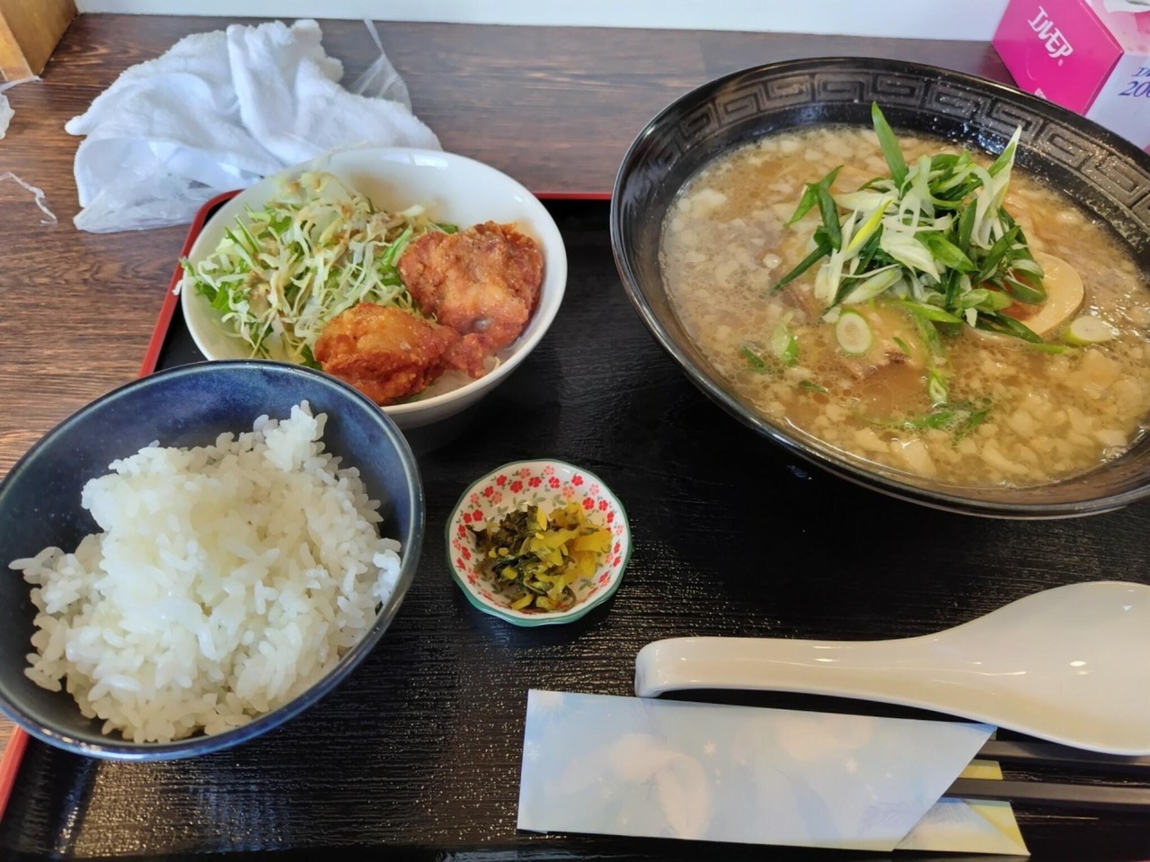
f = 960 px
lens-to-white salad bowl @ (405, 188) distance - 409 mm
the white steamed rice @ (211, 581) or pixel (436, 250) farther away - Pixel (436, 250)
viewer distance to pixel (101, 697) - 262 mm
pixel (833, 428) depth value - 339 mm
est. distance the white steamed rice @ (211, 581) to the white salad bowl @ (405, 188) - 202 mm
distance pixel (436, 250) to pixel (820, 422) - 159 mm
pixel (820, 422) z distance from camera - 340 mm
